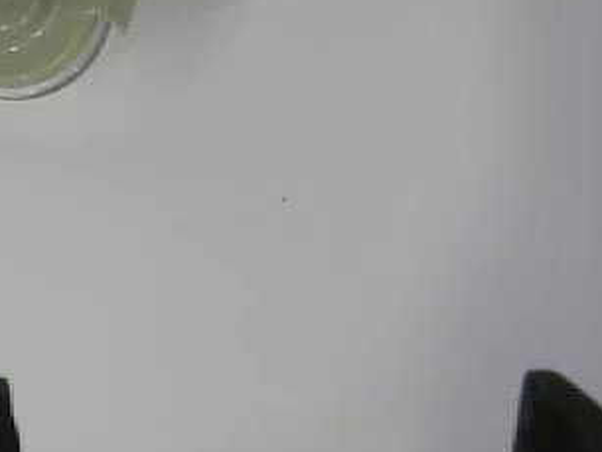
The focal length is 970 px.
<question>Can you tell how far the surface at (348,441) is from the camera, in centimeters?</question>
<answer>Looks like 31.5 centimeters.</answer>
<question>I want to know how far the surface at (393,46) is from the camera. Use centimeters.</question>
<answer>Somewhere near 31.9 centimeters.</answer>
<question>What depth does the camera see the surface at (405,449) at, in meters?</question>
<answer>Estimated at 0.315 meters.</answer>
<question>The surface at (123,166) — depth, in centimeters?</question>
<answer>About 31.7 centimeters from the camera.</answer>
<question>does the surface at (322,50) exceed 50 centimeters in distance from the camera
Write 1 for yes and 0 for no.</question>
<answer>0</answer>
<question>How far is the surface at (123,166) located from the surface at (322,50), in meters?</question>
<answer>They're about 0.076 meters apart.</answer>
